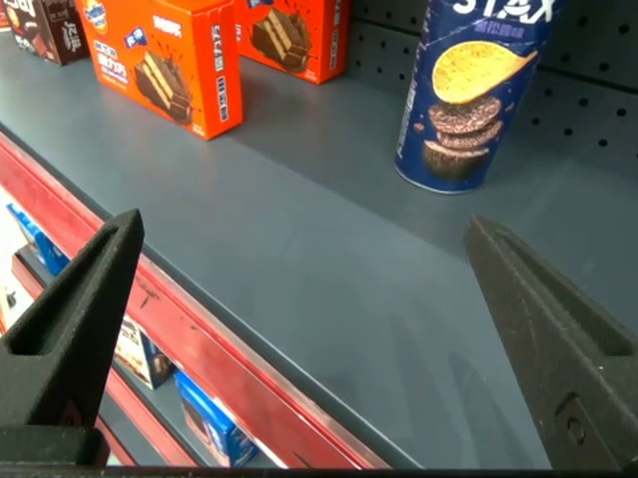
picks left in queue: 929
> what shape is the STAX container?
It's a tall cylinder.
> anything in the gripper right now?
no, nothing
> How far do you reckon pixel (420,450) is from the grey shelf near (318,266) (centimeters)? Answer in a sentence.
The 3D distance between pixel (420,450) and the grey shelf near (318,266) comes to 12.2cm.
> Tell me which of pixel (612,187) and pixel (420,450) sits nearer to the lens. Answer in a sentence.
Between pixel (420,450) and pixel (612,187), the nearer to the camera turns out to be pixel (420,450).
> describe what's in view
A gripper with two dark jaws is open over a grey store shelf with a red front edge, with orange snack boxes and a blue STAX can toward the back and more packages on the shelves below.
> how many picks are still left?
There are 929 picks left.
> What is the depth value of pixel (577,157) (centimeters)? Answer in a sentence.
Measured from the camera, pixel (577,157) is 39.9cm away.
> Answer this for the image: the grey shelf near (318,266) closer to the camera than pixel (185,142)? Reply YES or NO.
YES
